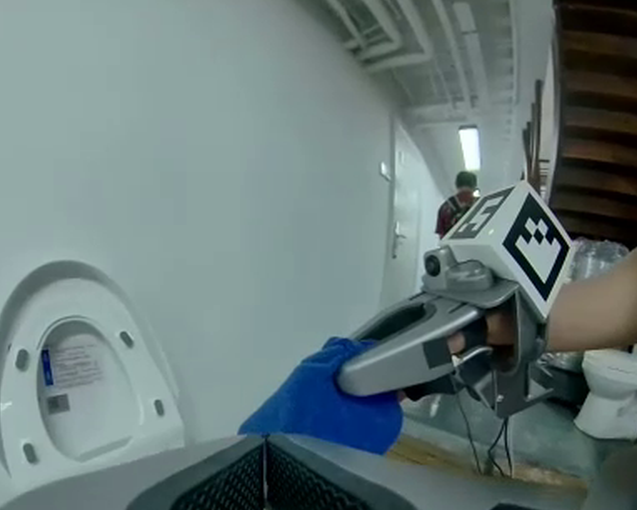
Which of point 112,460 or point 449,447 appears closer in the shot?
point 112,460

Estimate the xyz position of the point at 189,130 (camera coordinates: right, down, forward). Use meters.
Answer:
(-0.400, -0.425, 0.741)

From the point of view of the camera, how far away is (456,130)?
285.2 cm

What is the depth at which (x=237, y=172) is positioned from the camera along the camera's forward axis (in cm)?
90.7

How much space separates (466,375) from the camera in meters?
0.184

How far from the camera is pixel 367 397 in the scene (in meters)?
0.160

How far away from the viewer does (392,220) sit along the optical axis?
2.311 m

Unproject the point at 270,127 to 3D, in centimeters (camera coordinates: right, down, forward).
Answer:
(-18.6, -55.8, 105.7)

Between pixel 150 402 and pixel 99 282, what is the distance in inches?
12.63

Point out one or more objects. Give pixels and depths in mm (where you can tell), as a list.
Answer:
- cloth (314, 400): 146 mm
- raised seat (12, 379)

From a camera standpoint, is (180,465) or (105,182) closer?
(180,465)

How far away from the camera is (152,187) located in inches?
25.17

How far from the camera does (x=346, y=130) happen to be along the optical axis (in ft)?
5.274

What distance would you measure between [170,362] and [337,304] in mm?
1057

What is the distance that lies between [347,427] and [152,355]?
0.575 m

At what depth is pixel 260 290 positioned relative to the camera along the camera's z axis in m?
1.002

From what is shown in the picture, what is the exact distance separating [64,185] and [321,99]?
1330 mm

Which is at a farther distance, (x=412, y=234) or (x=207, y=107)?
(x=412, y=234)
